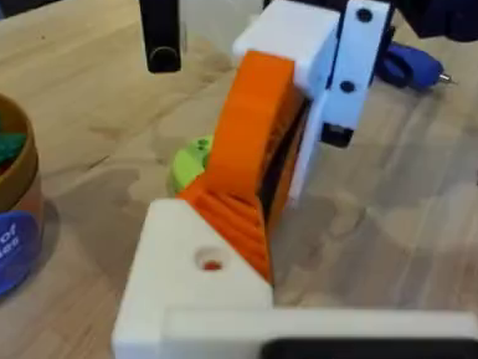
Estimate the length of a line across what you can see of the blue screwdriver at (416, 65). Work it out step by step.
Physical size ≈ 4.8 cm
Edges: (408, 86), (422, 50)
Size in pixels = √((422 - 408)² + (86 - 50)²) = 39 px
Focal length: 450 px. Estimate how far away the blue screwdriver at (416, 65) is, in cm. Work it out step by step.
Distance from the camera = focal length · physical size / size in pixels = 450 · 4.8 / 39 = 55.4 cm
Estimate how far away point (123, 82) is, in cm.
53.0
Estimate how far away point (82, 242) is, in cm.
34.5
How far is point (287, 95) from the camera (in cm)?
16.4
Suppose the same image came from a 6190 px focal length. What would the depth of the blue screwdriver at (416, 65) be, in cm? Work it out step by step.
Distance from the camera = focal length · physical size / size in pixels = 6190 · 4.8 / 39 = 761.8 cm
